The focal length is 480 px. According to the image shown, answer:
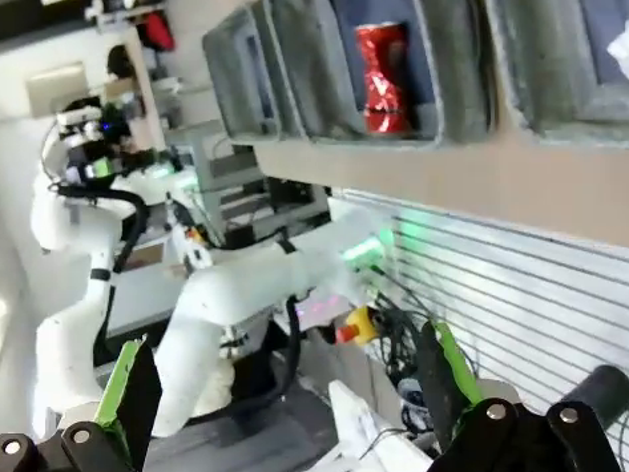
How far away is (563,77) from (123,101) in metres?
2.366

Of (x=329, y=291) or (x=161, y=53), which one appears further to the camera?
(x=161, y=53)

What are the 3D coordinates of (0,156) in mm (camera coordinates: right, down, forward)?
(-3752, -938, 4933)

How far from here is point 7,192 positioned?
5039 millimetres

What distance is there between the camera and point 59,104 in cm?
521.3

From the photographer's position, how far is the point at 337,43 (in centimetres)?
61.8

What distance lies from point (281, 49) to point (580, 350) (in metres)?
0.580

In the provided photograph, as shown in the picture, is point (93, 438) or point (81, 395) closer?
point (93, 438)

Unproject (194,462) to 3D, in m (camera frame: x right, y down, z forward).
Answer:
(-1.107, 2.185, 4.233)

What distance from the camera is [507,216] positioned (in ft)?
1.531

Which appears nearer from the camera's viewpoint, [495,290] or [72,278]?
[495,290]

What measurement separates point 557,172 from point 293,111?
361 millimetres

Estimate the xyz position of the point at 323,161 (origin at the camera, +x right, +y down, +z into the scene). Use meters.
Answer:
(0.016, -0.121, 0.790)

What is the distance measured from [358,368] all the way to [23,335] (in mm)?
3320

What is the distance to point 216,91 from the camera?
0.910m

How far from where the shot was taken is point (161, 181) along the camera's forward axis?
2.358 m

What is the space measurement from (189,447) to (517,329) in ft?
14.610

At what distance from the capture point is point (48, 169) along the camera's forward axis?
0.755 m

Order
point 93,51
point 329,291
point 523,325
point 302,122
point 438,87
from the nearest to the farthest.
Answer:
1. point 438,87
2. point 302,122
3. point 523,325
4. point 329,291
5. point 93,51

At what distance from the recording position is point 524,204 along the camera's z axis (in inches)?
17.35

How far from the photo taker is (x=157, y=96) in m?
2.158

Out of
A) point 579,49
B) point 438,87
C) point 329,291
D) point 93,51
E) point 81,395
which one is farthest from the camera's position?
point 93,51

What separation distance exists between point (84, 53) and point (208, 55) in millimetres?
5400
